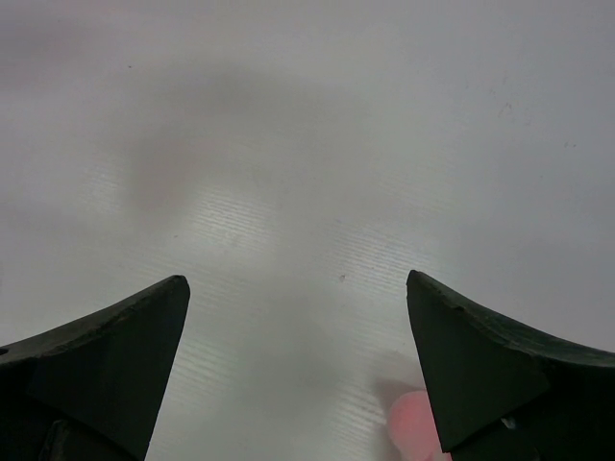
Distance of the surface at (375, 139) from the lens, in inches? 12.2in.
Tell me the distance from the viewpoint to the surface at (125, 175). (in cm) 31.4cm.
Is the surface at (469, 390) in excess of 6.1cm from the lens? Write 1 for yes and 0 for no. 1
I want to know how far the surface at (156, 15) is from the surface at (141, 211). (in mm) 176mm.
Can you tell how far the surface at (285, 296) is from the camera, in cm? 29.7cm.
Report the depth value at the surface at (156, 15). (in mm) 331mm.
